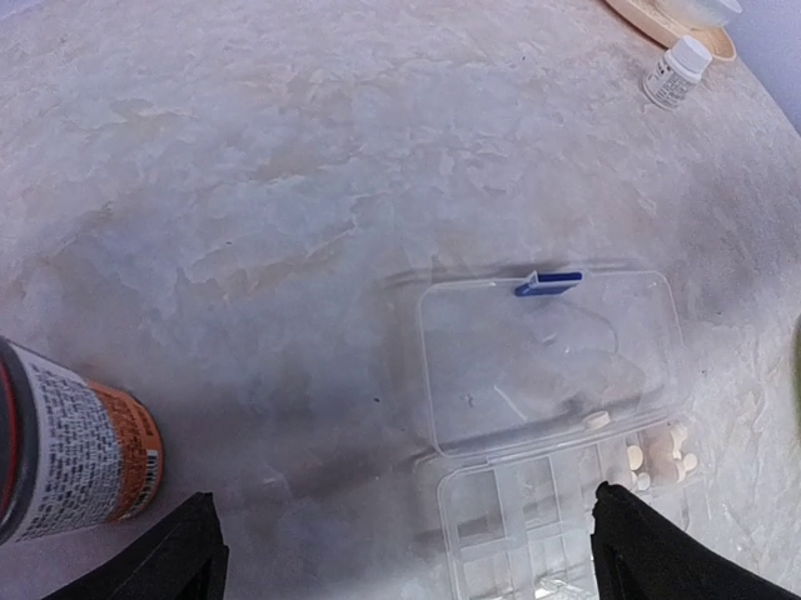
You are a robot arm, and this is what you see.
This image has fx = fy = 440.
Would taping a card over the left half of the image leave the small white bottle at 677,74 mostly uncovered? yes
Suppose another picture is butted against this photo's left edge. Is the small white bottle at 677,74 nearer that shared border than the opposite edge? no
